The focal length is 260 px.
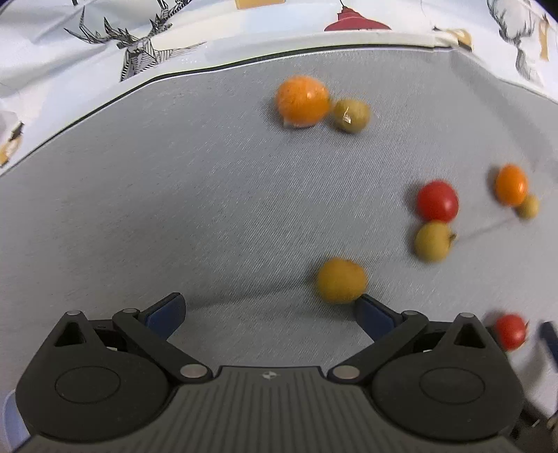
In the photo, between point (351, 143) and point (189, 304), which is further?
point (351, 143)

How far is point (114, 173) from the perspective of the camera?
0.178 meters

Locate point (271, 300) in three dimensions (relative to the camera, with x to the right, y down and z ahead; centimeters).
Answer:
(0.0, 4.0, 14.9)

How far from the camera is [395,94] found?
184 mm

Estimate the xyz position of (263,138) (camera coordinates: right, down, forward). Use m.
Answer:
(-0.006, -0.068, 0.179)

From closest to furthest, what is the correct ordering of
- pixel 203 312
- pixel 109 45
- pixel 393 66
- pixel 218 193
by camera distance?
pixel 203 312 < pixel 218 193 < pixel 393 66 < pixel 109 45

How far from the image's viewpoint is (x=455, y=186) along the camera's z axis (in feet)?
0.533

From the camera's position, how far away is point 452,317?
0.451 ft

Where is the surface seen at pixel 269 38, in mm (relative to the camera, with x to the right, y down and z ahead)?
(-3, -196, 208)

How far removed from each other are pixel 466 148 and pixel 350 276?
0.164m

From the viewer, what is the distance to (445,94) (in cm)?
18.3

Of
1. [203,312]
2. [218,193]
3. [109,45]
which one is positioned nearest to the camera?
[203,312]

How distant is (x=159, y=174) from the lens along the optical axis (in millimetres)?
175

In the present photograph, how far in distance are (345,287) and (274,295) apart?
0.042 m

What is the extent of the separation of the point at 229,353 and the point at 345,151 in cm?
15.5

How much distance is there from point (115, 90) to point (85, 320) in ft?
0.777

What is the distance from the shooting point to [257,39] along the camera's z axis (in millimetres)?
208

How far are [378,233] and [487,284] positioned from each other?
0.101 m

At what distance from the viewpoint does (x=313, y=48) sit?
0.202 meters

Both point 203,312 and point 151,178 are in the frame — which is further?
point 151,178

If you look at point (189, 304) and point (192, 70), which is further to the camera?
point (192, 70)

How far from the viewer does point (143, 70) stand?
0.706 feet

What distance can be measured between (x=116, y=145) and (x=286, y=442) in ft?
0.760
